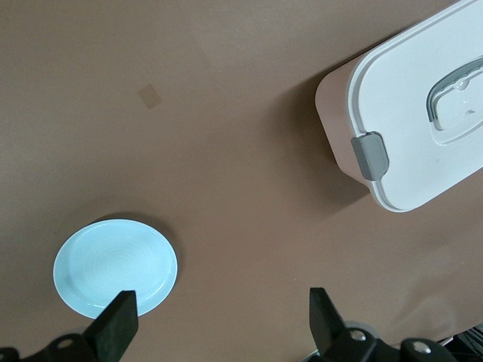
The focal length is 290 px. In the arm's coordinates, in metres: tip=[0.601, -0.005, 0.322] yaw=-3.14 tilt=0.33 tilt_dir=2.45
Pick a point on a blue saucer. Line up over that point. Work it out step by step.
Blue saucer: at (114, 264)
Spot straight below the gripper: (184, 165)
Gap right in the image ~ -0.127 m
Gap up in the image ~ -0.158 m
Image right, in the arm's axes = (cos(yaw), sin(yaw)) = (cos(-3.14), sin(-3.14)) = (-1.000, -0.002)
Image up, in the arm's axes = (-sin(yaw), cos(yaw)) = (0.002, -1.000)
Move = gap right * image right + gap up * image up = -0.127 * (-1.000, -0.002) + (-0.158) * (0.002, -1.000) = (0.127, 0.158) m
Target = tip + move = (0.601, -0.005) + (0.127, 0.158) = (0.728, 0.153) m
Distance to move = sqrt(0.127**2 + 0.158**2) = 0.203 m
Lined up to begin with (within 0.02 m)? 0.203 >= 0.02, so no
